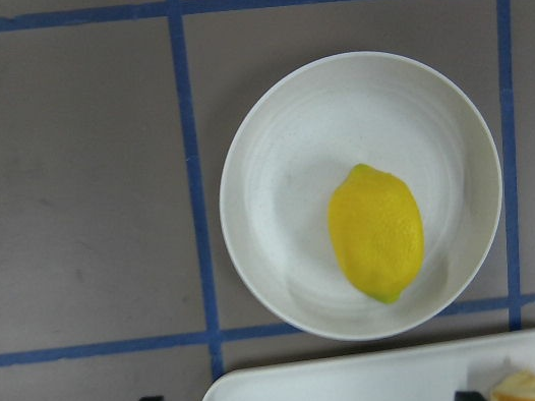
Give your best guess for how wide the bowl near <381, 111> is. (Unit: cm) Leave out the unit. 19.7
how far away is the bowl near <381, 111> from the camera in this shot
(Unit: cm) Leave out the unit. 33.9
